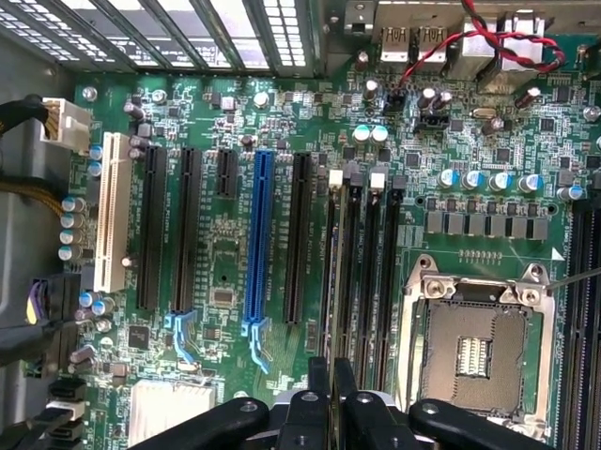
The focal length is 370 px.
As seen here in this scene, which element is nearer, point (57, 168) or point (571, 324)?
point (571, 324)

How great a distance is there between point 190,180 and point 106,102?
0.07 meters

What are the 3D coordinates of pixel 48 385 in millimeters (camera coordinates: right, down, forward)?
(-144, 90, 209)

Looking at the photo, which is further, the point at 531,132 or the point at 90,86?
the point at 90,86

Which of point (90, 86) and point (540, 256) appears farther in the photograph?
point (90, 86)

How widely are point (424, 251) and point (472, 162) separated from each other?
5.3cm

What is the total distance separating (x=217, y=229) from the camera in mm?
206

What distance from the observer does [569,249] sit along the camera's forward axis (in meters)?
0.19

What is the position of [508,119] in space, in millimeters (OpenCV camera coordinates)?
(109, -58, 191)

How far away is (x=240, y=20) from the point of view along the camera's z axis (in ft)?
0.50

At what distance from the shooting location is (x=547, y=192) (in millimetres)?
189

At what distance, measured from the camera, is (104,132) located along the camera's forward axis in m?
0.20

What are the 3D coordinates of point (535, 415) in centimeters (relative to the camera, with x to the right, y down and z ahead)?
(12.2, 9.6, 18.9)

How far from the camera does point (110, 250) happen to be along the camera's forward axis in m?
0.20

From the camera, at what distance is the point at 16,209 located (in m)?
0.19

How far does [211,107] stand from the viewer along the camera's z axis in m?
0.21

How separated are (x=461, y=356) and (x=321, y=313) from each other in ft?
0.25

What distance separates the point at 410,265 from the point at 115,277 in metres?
0.16

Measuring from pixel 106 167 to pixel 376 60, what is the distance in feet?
0.51

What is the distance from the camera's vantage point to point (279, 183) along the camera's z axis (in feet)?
0.67

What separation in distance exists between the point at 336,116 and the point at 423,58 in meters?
0.06
